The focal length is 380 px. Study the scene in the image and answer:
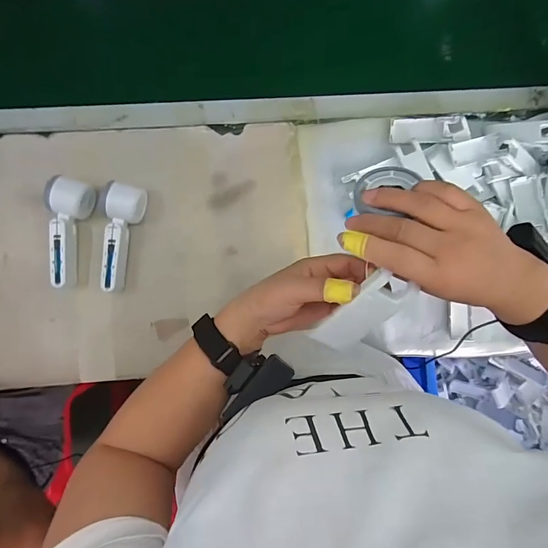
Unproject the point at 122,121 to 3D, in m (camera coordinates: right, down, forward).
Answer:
(-0.244, -0.246, 0.608)

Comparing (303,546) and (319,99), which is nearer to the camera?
(303,546)

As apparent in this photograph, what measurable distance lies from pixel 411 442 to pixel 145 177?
540 millimetres

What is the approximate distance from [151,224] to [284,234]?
21.7 cm

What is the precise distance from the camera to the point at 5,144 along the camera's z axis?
59.1cm

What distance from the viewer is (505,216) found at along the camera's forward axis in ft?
1.999

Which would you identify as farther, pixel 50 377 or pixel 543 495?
pixel 50 377

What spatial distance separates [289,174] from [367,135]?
14.7 centimetres

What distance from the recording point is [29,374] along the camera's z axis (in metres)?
0.580

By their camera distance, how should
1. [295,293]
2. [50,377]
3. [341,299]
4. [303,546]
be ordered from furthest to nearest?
[50,377], [295,293], [341,299], [303,546]

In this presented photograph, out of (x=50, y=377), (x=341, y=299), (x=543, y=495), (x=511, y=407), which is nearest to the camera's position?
(x=543, y=495)

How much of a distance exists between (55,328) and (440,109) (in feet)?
2.373

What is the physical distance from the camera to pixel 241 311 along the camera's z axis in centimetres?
35.2

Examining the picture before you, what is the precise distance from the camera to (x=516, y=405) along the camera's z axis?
0.816 m

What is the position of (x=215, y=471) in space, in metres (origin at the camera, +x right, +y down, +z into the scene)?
(-0.037, 0.126, 0.239)

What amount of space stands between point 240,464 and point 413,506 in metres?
0.101

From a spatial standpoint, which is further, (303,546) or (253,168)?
(253,168)

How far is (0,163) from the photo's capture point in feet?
1.926

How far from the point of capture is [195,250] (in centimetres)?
62.0

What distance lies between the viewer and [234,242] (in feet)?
2.025

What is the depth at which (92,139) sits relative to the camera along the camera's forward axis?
0.597 metres

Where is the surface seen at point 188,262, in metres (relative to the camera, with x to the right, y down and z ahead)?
(-0.141, -0.018, 0.620)

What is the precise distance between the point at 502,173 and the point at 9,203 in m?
0.778
